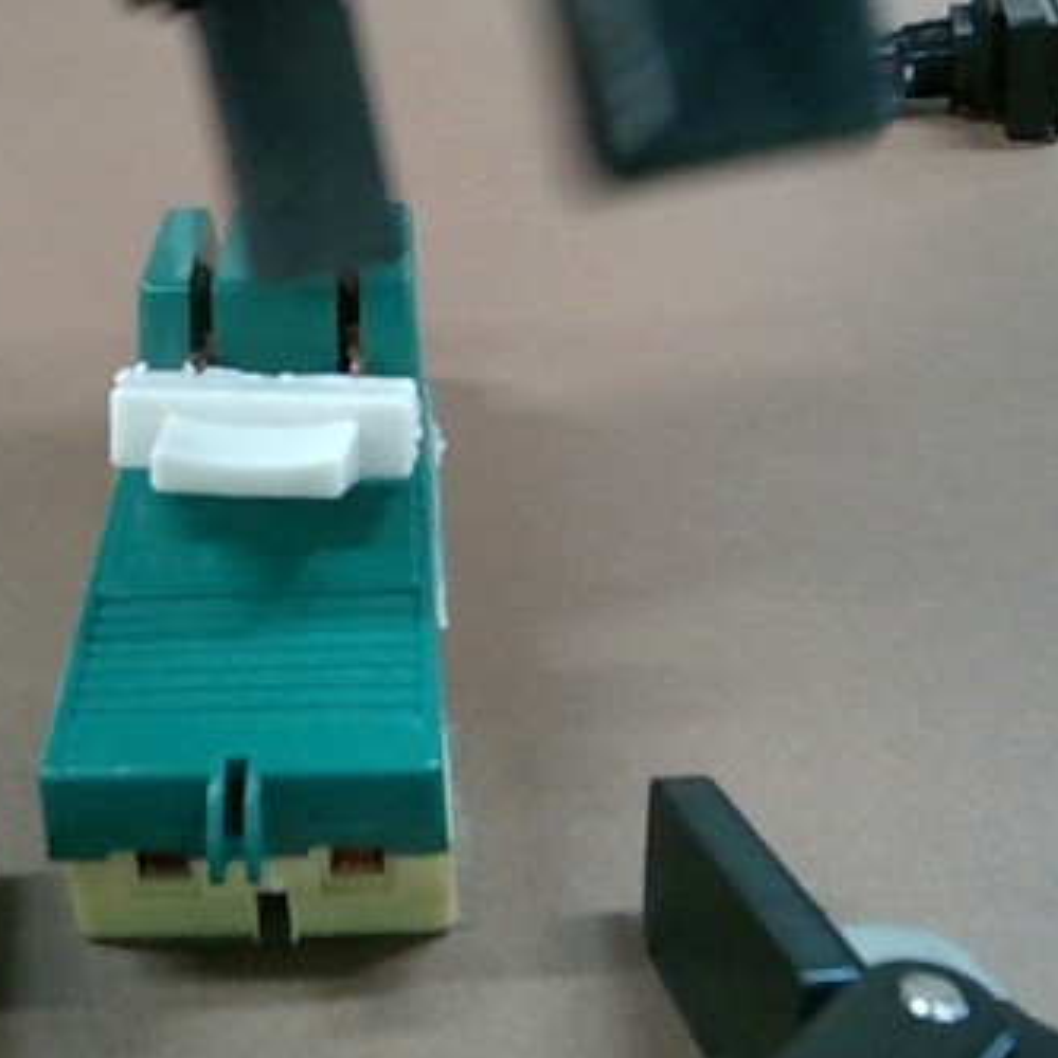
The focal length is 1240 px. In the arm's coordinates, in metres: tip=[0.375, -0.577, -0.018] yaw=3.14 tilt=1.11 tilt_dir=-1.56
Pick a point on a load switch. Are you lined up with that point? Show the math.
Load switch: at (262, 637)
Spot straight below the gripper: (291, 831)
Error right in the picture ≈ 0.000 m
Error up in the picture ≈ -0.003 m
Picture right, in the arm's axes = (cos(yaw), sin(yaw)) = (cos(3.14), sin(3.14)) = (-1.000, 0.002)
Picture up, in the arm's axes = (-sin(yaw), cos(yaw)) = (-0.002, -1.000)
Move = error right · picture right + error up · picture up = 0.000 · (-1.000, 0.002) + (-0.003) · (-0.002, -1.000) = (0.000, 0.003) m
Target = tip + move = (0.375, -0.577) + (0.000, 0.003) = (0.375, -0.574) m
Distance to move = √(0.000² + 0.003²) = 0.003 m
Lined up (within 0.02 m)? 0.003 < 0.02, so yes
